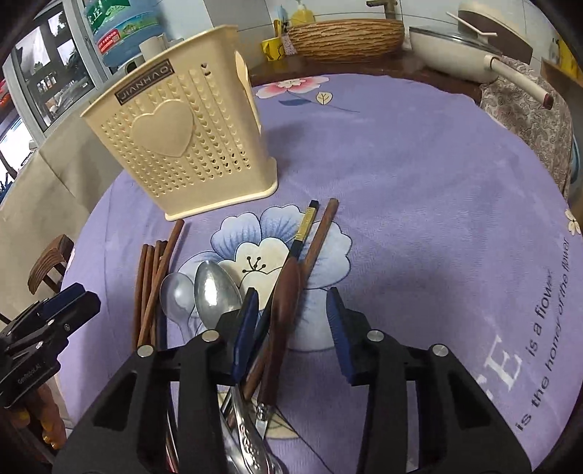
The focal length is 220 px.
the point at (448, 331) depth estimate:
10 centimeters
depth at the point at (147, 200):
26 centimeters
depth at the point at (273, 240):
18 centimeters
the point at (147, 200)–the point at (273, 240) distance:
21 centimeters
